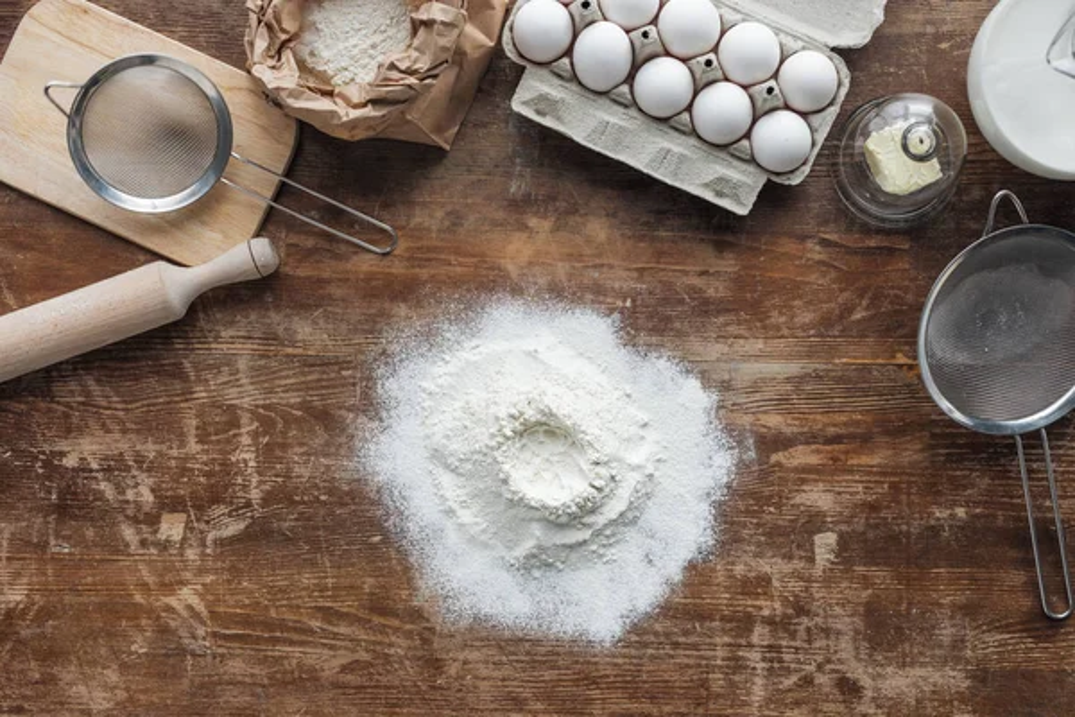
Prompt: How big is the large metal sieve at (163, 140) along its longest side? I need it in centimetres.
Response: 27.7 centimetres.

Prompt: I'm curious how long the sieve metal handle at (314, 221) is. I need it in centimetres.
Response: 13.8 centimetres.

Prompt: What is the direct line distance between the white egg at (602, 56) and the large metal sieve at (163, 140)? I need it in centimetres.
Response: 32.5 centimetres.

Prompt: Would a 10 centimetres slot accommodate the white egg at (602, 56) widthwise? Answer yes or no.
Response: Yes.

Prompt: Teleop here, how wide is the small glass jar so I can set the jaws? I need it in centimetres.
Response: 10.2 centimetres.

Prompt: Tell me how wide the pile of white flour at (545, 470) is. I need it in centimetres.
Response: 26.9 centimetres.

